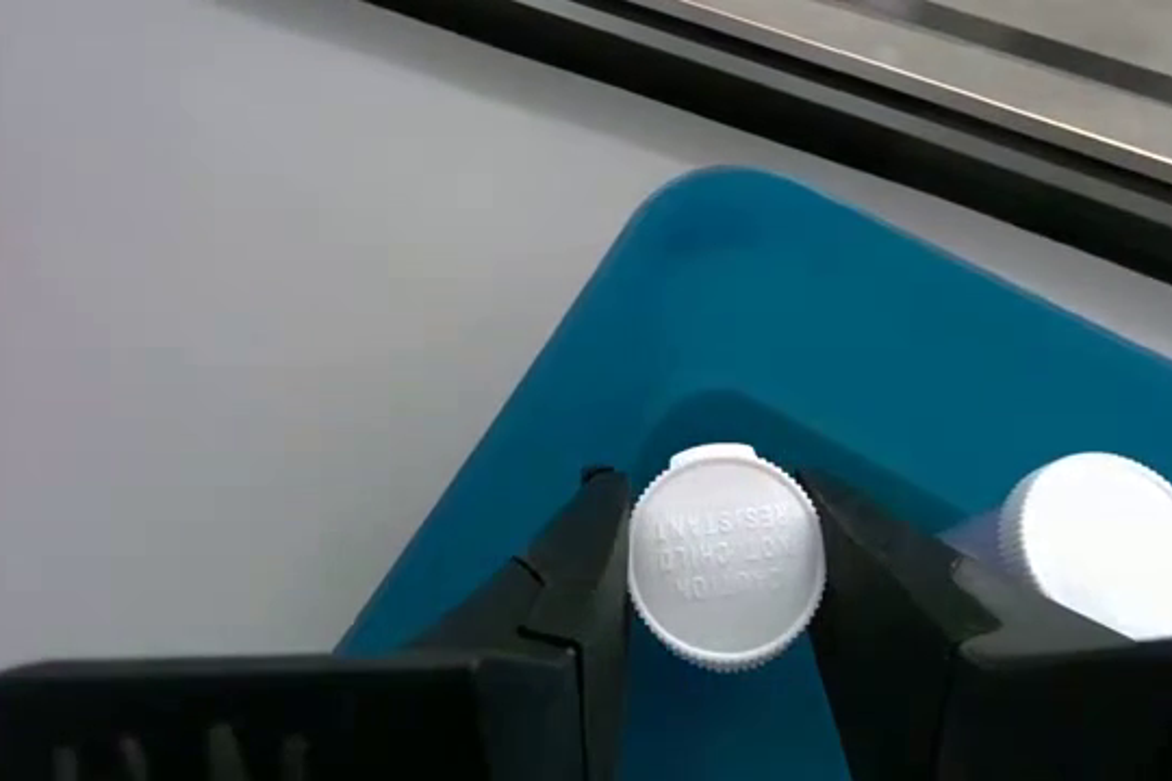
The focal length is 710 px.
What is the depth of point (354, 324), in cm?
17.8
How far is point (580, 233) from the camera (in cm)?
18.7
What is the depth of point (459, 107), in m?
0.204
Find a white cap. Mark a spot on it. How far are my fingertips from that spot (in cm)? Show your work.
Where the fingertips would meet: at (732, 504), depth: about 10.9 cm
White cap: at (725, 556), depth: about 9.0 cm
Ahead = object depth - fingertip depth = 9.0 - 10.9 = -1.9 cm
Right of the fingertips: about -0.3 cm
Down from the fingertips: about 0.4 cm
Straight-line distance = sqrt(ahead^2 + right^2 + down^2) = sqrt((-1.9)^2 + (-0.3)^2 + 0.4^2) = 2.0 cm
